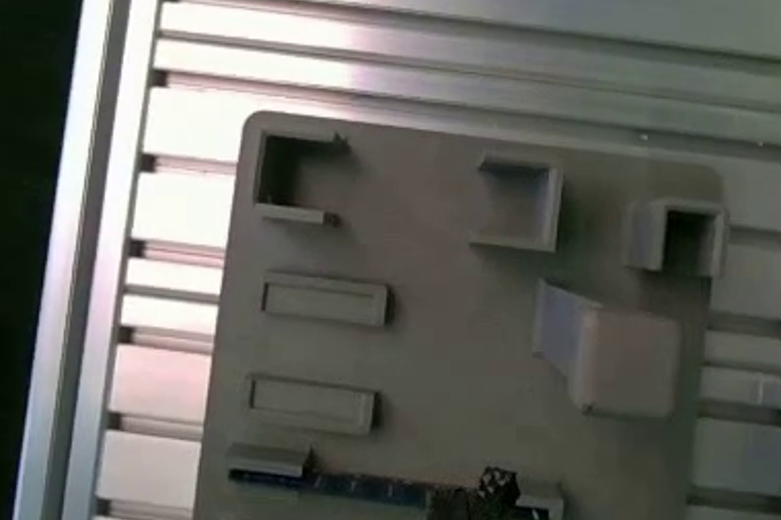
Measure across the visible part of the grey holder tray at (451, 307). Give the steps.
Actual size ≈ 21.6 cm
Edges: (217, 339), (696, 398)
Size in pixels = √((696 - 217)² + (398 - 339)²) = 483 px
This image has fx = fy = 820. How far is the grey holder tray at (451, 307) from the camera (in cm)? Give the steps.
Distance from the camera = focal length × actual size / size in pixels = 820 × 21.6 / 483 = 36.7 cm
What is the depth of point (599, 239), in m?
0.365
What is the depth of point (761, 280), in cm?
37.0
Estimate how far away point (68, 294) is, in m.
0.374
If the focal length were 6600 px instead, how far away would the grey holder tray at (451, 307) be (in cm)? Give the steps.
Distance from the camera = focal length × actual size / size in pixels = 6600 × 21.6 / 483 = 295.2 cm
